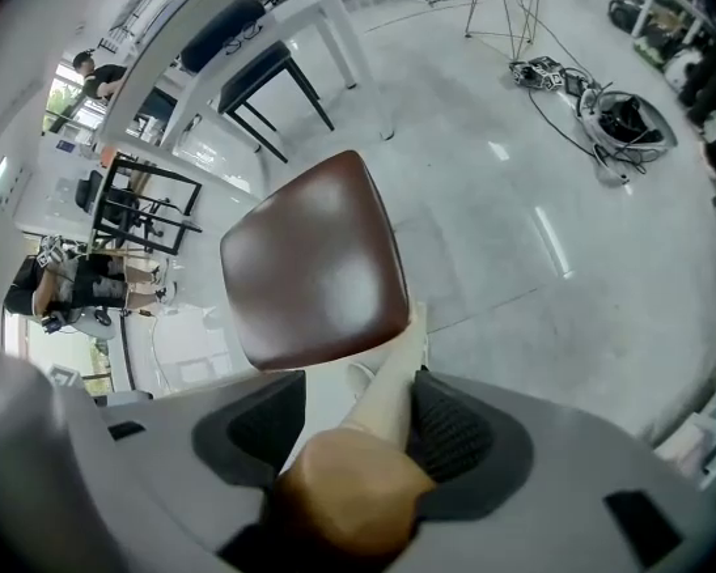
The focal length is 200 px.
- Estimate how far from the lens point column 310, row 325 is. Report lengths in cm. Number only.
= 31.7
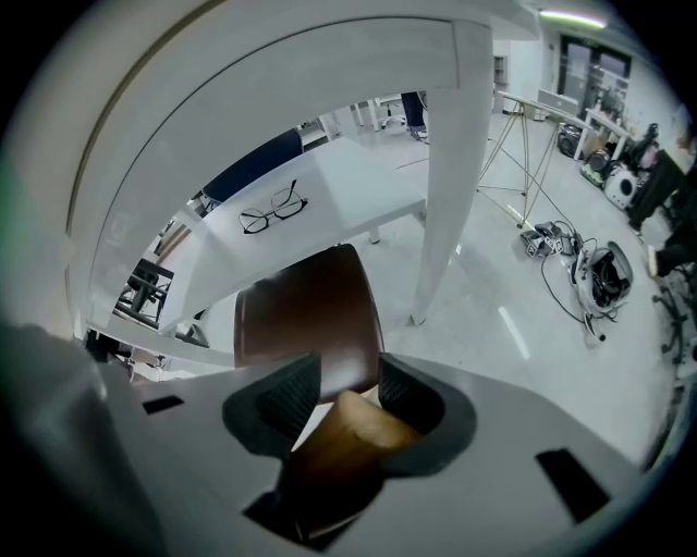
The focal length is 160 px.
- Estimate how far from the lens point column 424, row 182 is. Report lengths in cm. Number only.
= 108.3
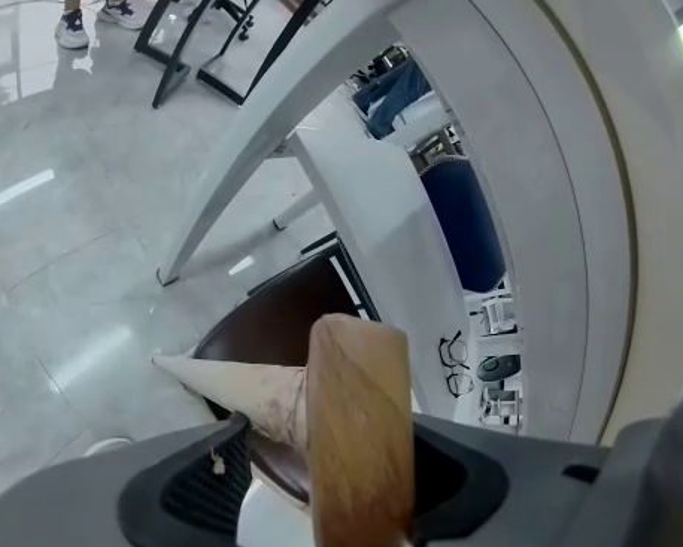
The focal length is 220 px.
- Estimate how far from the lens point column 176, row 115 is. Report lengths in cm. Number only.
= 68.2
